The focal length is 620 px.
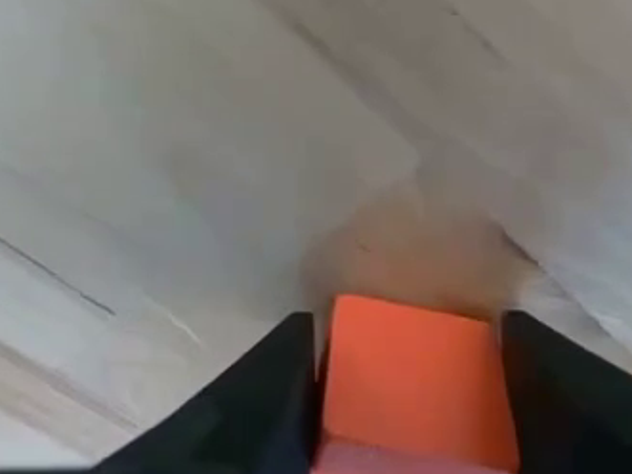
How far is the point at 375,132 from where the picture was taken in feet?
0.29

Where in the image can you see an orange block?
[403, 388]

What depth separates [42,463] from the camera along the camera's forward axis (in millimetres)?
164

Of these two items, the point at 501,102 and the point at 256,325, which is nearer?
the point at 501,102

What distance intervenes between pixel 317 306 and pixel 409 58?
5.0 centimetres

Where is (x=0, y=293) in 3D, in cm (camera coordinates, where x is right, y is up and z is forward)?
(-6.1, -1.1, 12.5)

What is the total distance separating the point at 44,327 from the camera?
0.13 meters

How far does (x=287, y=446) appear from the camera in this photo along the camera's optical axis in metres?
0.07

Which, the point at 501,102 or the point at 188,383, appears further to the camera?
the point at 188,383

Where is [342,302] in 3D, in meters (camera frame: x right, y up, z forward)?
(0.005, -0.011, 0.102)

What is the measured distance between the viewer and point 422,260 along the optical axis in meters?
0.10

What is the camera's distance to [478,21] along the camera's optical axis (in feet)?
0.25

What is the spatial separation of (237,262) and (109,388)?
5.2 centimetres

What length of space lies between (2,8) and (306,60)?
4.2 centimetres

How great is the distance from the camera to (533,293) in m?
0.10

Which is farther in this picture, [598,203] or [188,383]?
[188,383]

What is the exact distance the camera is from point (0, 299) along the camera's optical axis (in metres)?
0.13

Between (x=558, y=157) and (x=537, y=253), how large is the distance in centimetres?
1.8
